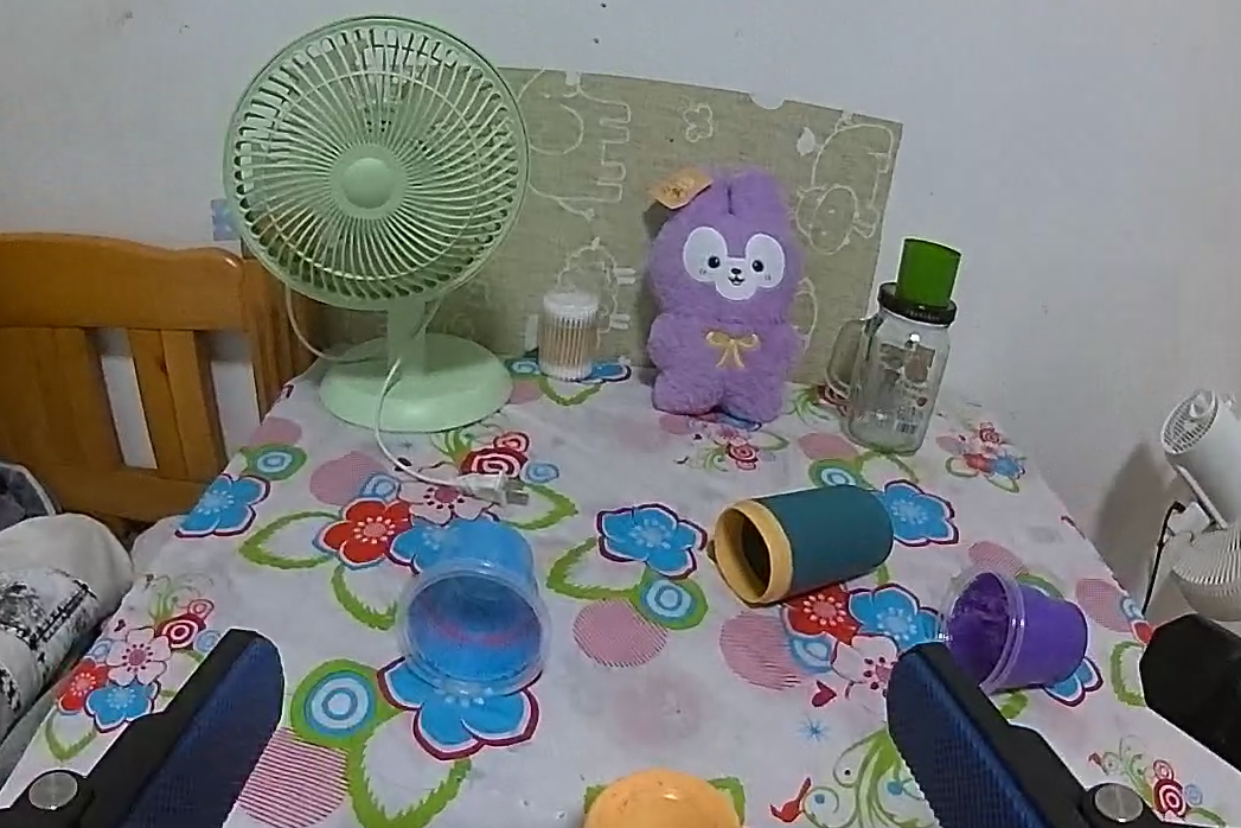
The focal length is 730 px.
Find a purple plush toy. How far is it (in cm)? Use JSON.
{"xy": [727, 300], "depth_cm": 60.7}
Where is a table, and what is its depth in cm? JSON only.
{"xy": [670, 702], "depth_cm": 35.9}
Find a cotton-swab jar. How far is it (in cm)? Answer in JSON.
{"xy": [570, 332], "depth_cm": 67.5}
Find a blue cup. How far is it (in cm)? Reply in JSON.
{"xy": [477, 609], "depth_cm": 40.9}
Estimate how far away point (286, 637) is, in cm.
37.4
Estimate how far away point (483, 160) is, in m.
0.471
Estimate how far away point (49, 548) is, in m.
0.556
